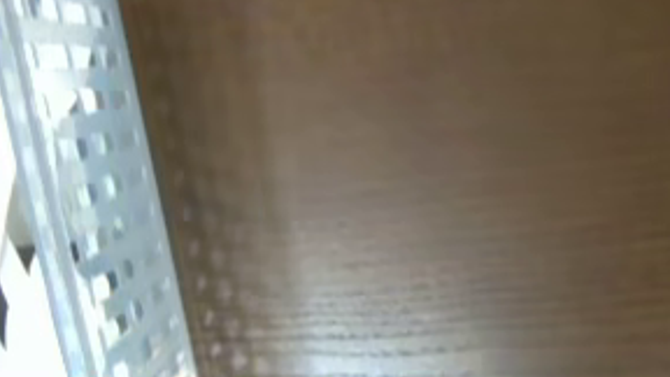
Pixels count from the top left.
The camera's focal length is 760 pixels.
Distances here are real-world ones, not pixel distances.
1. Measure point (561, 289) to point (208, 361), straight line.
approximately 139 millimetres
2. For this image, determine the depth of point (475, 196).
approximately 277 millimetres
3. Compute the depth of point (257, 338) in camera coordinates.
approximately 299 millimetres
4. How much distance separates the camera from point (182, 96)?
approximately 288 millimetres
